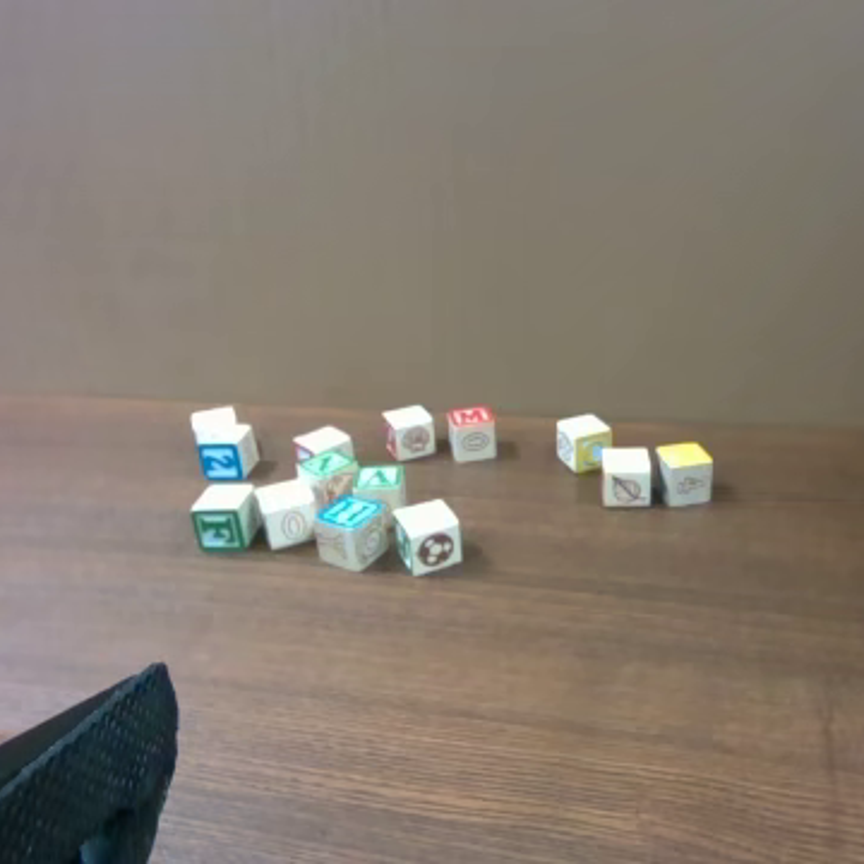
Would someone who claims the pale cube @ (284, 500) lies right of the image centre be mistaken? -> yes
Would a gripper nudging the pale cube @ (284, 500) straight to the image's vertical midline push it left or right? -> right
